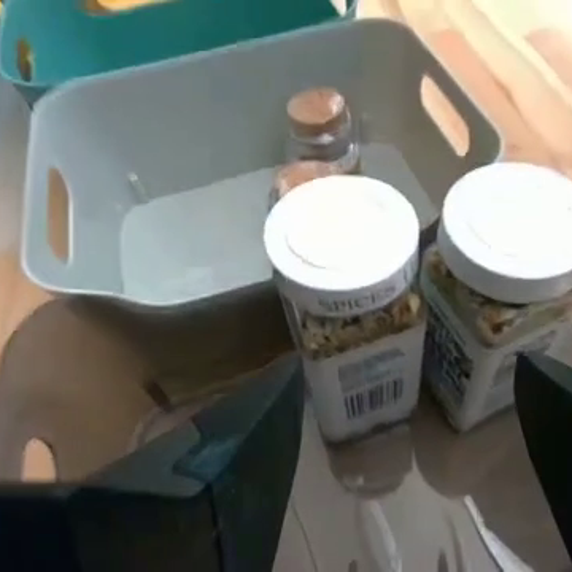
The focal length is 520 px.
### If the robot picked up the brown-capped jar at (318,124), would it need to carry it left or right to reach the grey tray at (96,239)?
left

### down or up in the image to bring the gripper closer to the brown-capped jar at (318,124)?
up

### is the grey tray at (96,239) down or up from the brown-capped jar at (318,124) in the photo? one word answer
down

